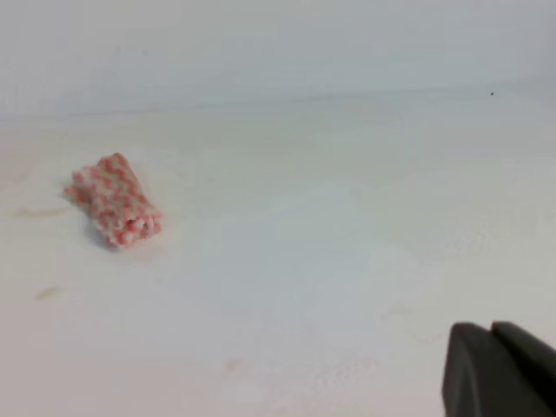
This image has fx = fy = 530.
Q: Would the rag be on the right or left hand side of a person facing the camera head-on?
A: right
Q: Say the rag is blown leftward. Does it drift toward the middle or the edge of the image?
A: the edge
